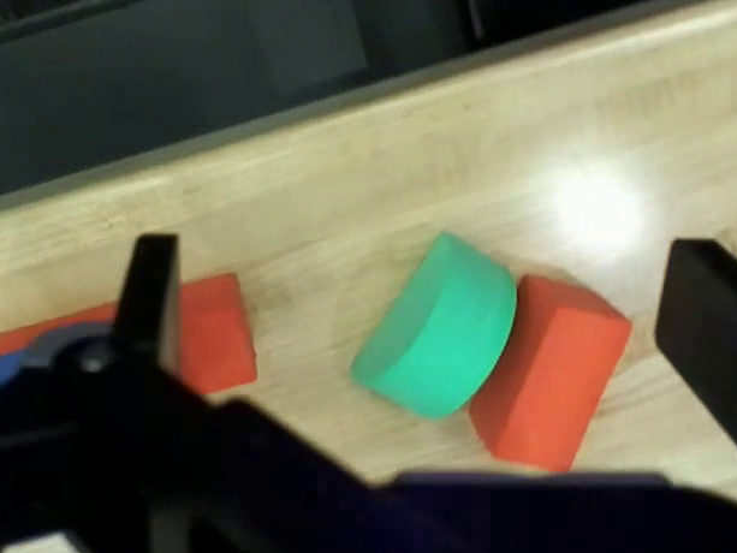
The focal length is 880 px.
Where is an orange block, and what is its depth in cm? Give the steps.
Location: (534, 403)
Opposite edges: (511, 460), (583, 288)
Span in pixels = sqrt((583 - 511)^2 + (460 - 288)^2) = 186 px
Actual span: about 8.2 cm
Depth = focal length * actual span / span in pixels = 880 * 8.2 / 186 = 38.8 cm
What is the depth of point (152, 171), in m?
0.397
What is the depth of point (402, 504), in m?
0.083
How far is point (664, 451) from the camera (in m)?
0.430
